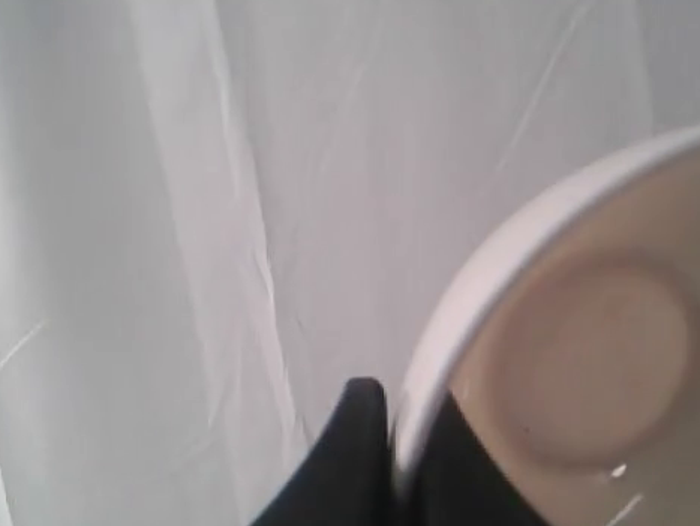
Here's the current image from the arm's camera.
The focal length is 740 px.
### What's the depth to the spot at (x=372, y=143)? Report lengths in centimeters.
49.3 centimeters

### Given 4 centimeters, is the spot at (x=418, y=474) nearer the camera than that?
No

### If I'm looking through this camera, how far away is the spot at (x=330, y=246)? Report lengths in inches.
20.3 inches

